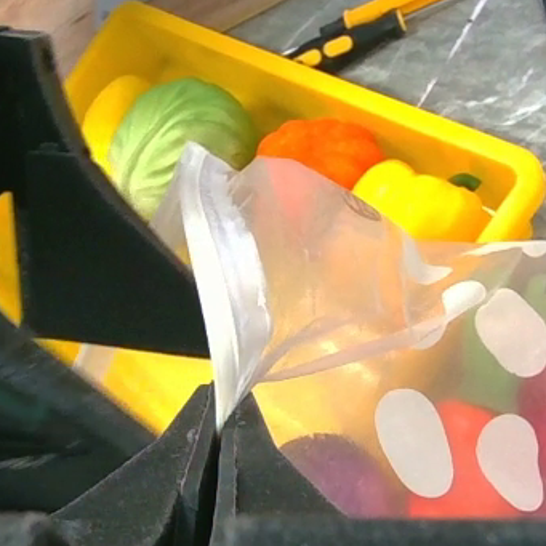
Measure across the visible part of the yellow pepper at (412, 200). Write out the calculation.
Physical size ≈ 6.5 cm
Edges: (363, 177), (480, 232)
Apparent size = √((480 - 363)² + (232 - 177)²) = 129 px
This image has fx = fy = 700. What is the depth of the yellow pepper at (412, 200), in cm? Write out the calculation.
Depth = focal length × physical size / apparent size = 700 × 6.5 / 129 = 35.3 cm
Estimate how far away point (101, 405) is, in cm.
14.6
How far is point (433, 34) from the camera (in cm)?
44.3
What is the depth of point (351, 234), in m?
0.19
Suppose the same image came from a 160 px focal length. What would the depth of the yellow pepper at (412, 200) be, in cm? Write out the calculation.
Depth = focal length × physical size / apparent size = 160 × 6.5 / 129 = 8.1 cm
